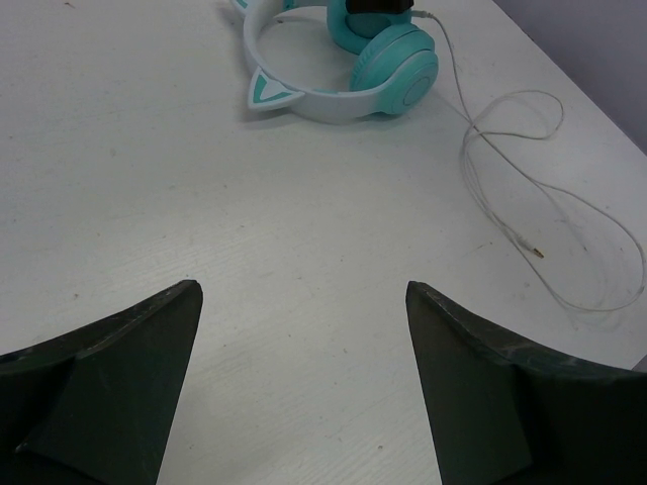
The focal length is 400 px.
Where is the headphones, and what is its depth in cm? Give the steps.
Pixel: (394, 75)
Edge pixels: (246, 60), (437, 60)
Size in pixels = 437 - 246 = 191 px
Real size: about 17.9 cm
Distance = focal length * real size / size in pixels = 400 * 17.9 / 191 = 37.5 cm
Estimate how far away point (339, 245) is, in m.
0.323
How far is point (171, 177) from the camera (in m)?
0.309
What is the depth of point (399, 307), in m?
0.310
